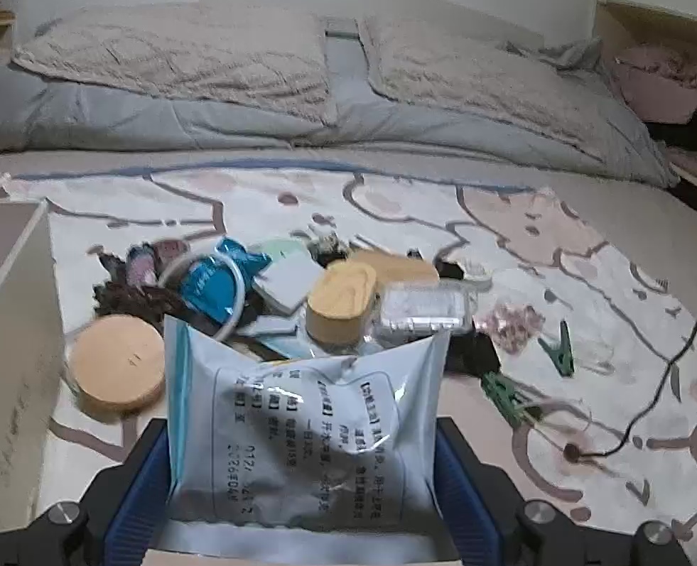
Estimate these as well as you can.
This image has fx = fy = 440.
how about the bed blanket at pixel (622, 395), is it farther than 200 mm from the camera Yes.
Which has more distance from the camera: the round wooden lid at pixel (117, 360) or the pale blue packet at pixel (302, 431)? The round wooden lid.
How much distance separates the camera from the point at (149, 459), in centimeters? 9 cm.
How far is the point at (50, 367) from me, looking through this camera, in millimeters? 226 mm.
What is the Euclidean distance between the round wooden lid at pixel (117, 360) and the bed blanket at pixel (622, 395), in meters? 0.40 m.
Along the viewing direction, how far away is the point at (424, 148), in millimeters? 930 mm.
